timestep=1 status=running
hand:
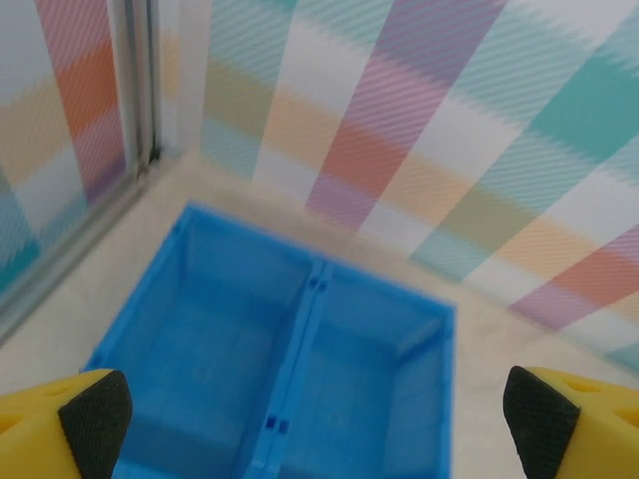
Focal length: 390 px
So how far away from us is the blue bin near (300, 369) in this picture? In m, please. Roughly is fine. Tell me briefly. 0.33m or so.
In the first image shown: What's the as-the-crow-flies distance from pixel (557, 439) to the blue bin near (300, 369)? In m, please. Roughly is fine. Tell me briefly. Roughly 0.28m in a straight line.
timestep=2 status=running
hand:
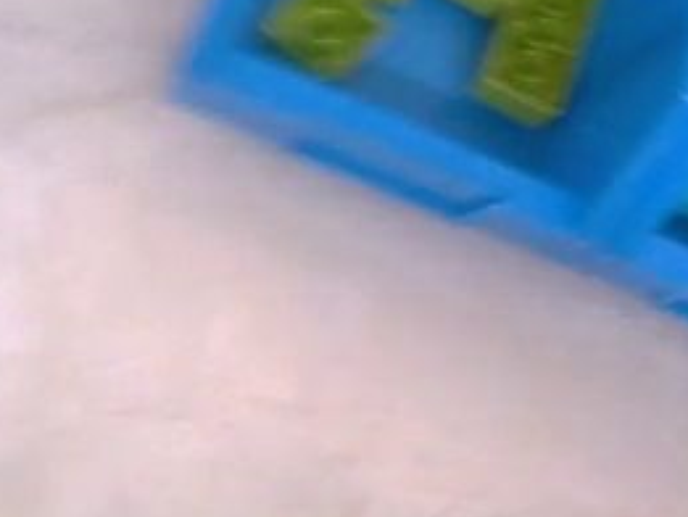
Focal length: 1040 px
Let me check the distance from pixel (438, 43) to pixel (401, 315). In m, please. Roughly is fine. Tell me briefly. I'd say 0.11m.
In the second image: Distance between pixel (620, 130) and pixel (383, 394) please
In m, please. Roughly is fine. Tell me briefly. About 0.13m apart.
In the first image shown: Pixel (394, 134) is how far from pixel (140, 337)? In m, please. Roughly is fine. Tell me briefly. ~0.34m
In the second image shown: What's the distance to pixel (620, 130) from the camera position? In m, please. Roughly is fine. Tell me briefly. Maybe 0.34m.
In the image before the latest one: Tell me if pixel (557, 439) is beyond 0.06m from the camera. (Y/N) Y
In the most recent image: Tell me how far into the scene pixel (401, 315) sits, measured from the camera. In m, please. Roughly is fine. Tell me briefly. Around 0.38m.
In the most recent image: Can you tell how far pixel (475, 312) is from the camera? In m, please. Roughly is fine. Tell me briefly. 0.39m, roughly.
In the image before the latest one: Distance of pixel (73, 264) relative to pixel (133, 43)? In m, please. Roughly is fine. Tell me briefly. I get 0.27m.
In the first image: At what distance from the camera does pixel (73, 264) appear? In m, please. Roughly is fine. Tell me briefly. 0.46m, roughly.
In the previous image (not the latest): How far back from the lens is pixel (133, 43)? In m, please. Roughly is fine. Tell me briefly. The depth is 0.44m.
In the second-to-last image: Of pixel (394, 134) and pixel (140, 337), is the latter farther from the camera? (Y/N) N
